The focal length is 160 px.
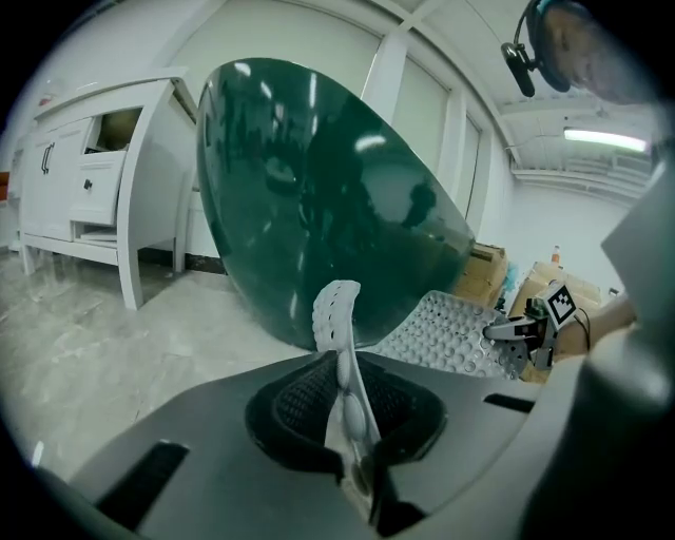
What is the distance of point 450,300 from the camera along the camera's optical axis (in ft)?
1.166

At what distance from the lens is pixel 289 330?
41.2 cm

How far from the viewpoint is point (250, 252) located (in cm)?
29.8

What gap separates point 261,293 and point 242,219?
0.173 metres

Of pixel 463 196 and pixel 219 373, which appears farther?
pixel 463 196

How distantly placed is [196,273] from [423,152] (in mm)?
2052

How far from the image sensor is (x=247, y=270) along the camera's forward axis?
32.3 centimetres

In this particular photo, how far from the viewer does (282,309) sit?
14.47 inches

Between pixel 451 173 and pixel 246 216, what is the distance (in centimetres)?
183.9

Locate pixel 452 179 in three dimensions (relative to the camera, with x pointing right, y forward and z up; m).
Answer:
(1.125, 1.237, 0.892)

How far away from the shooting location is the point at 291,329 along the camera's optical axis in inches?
16.01

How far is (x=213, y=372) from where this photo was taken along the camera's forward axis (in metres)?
0.278

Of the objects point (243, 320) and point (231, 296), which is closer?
point (243, 320)

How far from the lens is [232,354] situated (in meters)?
0.351

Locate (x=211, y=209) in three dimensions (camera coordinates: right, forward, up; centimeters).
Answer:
(-26.5, 27.0, 12.8)

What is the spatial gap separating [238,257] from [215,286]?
1.731ft

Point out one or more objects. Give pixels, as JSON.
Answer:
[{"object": "tub", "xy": [315, 200]}]

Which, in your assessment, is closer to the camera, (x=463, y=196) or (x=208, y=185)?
(x=208, y=185)
